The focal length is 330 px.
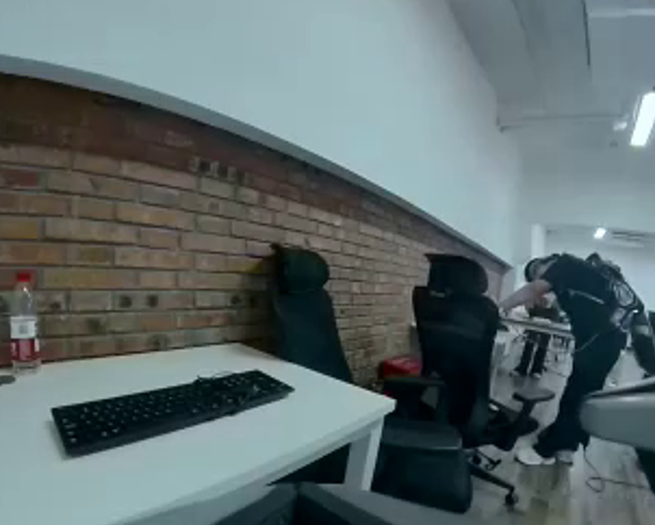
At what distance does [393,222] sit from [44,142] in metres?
1.63

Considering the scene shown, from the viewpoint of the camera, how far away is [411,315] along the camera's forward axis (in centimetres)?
216.2

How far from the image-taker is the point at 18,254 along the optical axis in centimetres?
56.6

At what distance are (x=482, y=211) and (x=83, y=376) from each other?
3085 millimetres

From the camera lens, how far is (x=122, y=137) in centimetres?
76.1

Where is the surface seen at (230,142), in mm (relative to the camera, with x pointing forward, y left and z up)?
(1028, 300, 395)

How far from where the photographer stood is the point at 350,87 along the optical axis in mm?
1272

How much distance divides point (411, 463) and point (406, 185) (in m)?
1.30

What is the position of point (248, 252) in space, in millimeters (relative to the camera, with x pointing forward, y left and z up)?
(1099, 266, 37)

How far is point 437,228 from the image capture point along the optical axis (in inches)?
94.87

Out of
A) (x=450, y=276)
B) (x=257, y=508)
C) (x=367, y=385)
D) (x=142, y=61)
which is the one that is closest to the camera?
(x=257, y=508)

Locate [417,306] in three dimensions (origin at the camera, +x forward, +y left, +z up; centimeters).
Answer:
(155.5, -43.2, -20.4)

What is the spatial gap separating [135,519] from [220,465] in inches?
5.43

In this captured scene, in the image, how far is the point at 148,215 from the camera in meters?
0.82

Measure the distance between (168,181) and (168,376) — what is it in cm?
54.0

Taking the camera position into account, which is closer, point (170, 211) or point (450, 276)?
point (170, 211)

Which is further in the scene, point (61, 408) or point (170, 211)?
point (170, 211)

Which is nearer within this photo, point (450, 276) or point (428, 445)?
point (428, 445)

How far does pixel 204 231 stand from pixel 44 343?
54.8cm

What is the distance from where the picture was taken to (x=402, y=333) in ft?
6.79

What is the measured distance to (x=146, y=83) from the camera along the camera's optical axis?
0.66 m

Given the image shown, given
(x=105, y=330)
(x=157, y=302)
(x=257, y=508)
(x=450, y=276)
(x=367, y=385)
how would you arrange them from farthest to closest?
(x=367, y=385) > (x=450, y=276) > (x=157, y=302) > (x=105, y=330) > (x=257, y=508)

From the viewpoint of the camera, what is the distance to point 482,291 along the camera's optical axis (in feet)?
3.97
